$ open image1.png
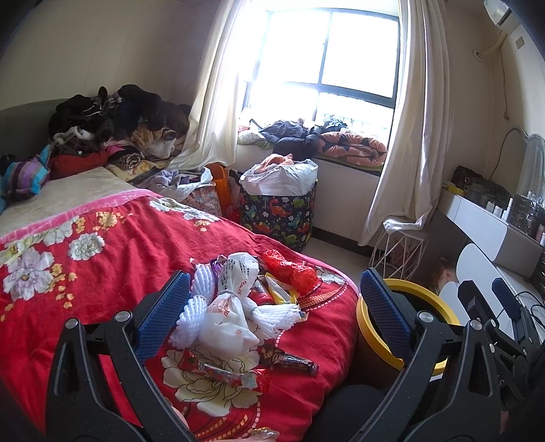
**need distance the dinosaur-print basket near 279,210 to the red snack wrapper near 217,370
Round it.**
Approx. 1.15m

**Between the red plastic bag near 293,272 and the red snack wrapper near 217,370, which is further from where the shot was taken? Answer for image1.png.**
The red plastic bag

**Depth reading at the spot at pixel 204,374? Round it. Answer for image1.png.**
Approx. 0.18m

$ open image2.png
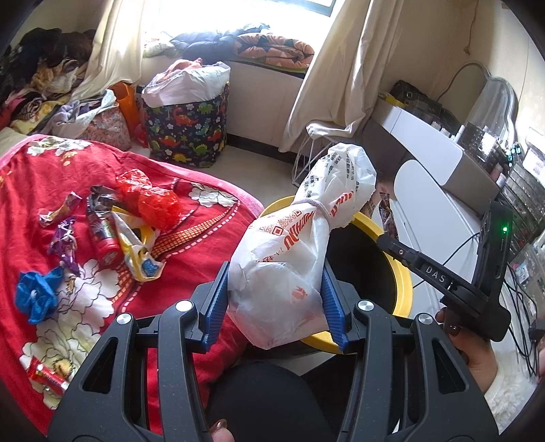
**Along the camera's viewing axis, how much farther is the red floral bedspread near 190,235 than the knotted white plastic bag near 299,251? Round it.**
Approx. 0.15m

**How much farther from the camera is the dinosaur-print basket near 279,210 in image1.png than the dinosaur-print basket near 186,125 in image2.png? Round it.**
0.32m

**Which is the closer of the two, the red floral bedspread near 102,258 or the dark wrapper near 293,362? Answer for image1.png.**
The dark wrapper

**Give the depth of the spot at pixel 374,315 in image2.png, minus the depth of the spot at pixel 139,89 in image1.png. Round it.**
-1.23m

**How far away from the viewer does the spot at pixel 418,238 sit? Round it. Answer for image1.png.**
Approx. 1.06m

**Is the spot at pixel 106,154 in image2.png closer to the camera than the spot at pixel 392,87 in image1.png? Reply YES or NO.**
YES

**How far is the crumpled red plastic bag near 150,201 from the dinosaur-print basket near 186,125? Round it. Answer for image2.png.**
Approx. 0.97m

